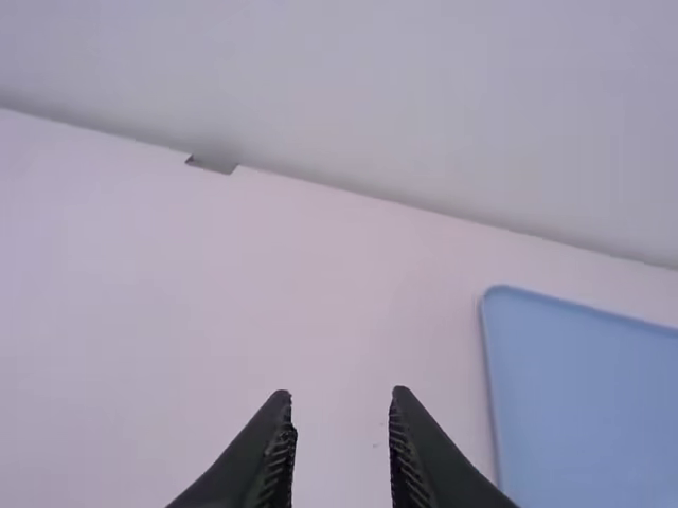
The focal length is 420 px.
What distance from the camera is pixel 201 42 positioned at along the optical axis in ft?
1.671

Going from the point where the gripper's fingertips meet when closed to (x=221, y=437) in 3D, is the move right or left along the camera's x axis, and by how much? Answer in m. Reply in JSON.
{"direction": "left", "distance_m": 0.084}

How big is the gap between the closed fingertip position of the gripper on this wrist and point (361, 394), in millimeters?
253

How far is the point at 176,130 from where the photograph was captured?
0.589 metres

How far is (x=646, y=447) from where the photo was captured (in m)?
0.342

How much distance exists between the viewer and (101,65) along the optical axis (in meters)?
0.549

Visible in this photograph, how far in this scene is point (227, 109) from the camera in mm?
557

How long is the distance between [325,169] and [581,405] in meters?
0.412

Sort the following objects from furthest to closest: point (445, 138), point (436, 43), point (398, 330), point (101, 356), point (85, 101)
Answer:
point (85, 101), point (445, 138), point (436, 43), point (398, 330), point (101, 356)

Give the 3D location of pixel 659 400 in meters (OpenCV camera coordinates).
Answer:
(0.297, 0.132, 0.383)

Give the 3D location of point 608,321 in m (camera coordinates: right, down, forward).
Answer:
(0.297, 0.069, 0.455)

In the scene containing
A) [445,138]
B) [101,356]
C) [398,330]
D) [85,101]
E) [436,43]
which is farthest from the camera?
[85,101]

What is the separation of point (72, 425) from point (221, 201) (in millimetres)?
291

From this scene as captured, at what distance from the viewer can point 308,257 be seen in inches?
17.83

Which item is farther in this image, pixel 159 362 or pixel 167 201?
pixel 167 201

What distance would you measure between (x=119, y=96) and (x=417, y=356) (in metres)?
0.528

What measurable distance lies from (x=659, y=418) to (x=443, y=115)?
385 mm

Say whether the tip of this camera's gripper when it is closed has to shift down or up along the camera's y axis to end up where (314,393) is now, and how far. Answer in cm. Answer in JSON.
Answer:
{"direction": "down", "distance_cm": 7.2}

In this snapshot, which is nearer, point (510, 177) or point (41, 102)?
point (510, 177)

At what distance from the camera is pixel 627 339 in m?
0.439

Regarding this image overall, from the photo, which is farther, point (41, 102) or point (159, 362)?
point (41, 102)

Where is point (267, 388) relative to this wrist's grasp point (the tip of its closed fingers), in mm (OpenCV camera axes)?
(-58, 67, 230)

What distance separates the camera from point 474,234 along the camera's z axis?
54.9 cm

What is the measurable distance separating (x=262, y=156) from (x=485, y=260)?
335 mm

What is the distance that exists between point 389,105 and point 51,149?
0.431 meters

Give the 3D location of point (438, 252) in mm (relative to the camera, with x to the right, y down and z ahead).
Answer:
(118, -8, 503)

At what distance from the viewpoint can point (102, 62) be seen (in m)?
0.547
